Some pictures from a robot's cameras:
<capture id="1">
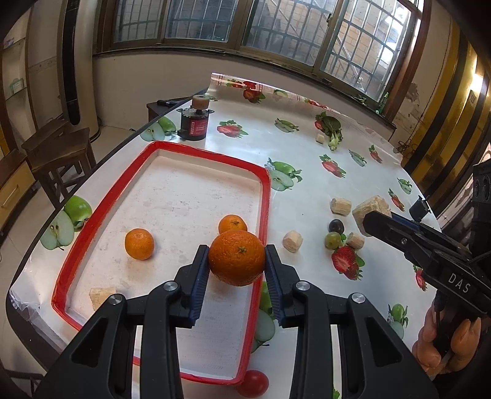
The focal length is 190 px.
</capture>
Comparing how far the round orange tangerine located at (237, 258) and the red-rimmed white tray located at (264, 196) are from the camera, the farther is the red-rimmed white tray.
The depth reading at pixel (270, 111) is 23 inches.
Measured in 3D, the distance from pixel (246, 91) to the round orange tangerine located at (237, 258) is 24 inches.
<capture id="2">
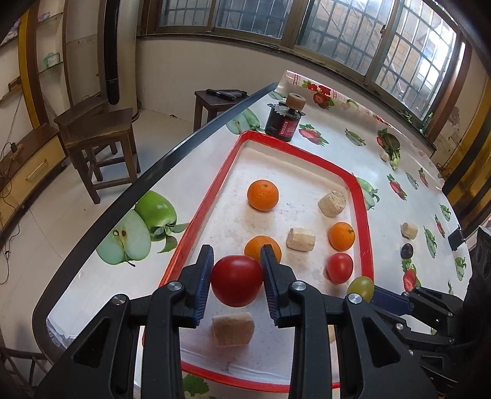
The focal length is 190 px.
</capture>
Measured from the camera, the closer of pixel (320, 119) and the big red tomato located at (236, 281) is the big red tomato located at (236, 281).
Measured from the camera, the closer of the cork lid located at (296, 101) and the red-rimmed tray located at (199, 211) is the red-rimmed tray.
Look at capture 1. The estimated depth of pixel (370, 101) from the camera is 41 inches.
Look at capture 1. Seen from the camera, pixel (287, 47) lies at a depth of 42 inches.
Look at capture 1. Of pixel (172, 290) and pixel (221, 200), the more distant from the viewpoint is pixel (221, 200).
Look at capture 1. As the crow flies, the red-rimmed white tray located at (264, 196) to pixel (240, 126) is 10 inches.
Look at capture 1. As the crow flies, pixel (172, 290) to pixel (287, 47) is 64 inches.
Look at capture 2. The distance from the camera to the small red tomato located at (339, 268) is 7 inches.
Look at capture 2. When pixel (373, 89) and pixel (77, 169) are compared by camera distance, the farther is pixel (373, 89).
